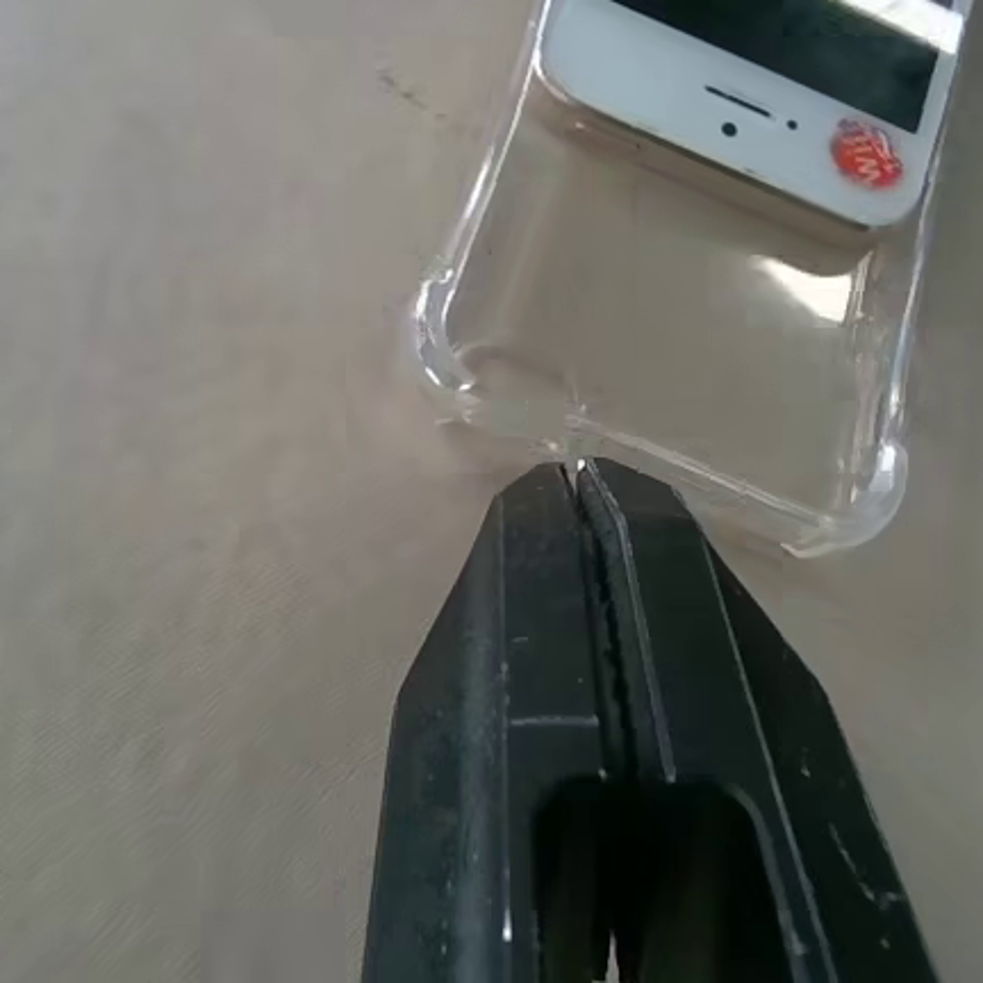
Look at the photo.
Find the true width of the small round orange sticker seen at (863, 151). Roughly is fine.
1 cm wide.

